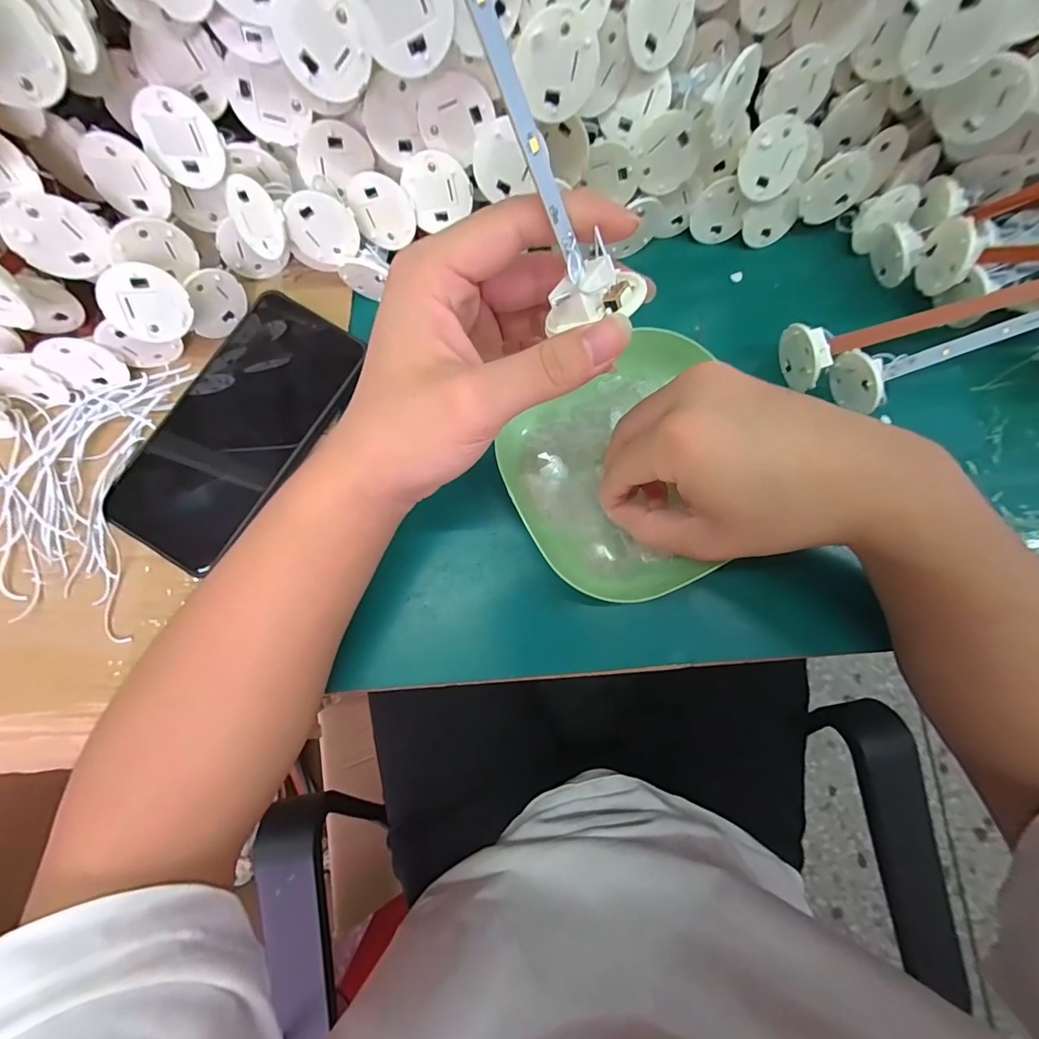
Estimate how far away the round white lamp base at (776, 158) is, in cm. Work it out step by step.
Edge pixels: (793, 114), (751, 202)
Real size ≈ 5.7 cm
Size in pixels = sqrt((793 - 751)^2 + (202 - 114)^2) = 98 px
Focal length ≈ 460 px
Depth = focal length * real size / size in pixels = 460 * 5.7 / 98 = 26.8 cm
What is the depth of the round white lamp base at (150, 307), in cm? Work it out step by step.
Edge pixels: (97, 302), (190, 303)
Real size ≈ 4.9 cm
Size in pixels = sqrt((190 - 97)^2 + (303 - 302)^2) = 93 px
Depth = focal length * real size / size in pixels = 460 * 4.9 / 93 = 24.2 cm
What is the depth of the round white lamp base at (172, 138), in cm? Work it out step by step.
Edge pixels: (138, 91), (219, 183)
Real size ≈ 6.0 cm
Size in pixels = sqrt((219 - 138)^2 + (183 - 91)^2) = 123 px
Depth = focal length * real size / size in pixels = 460 * 6.0 / 123 = 22.4 cm
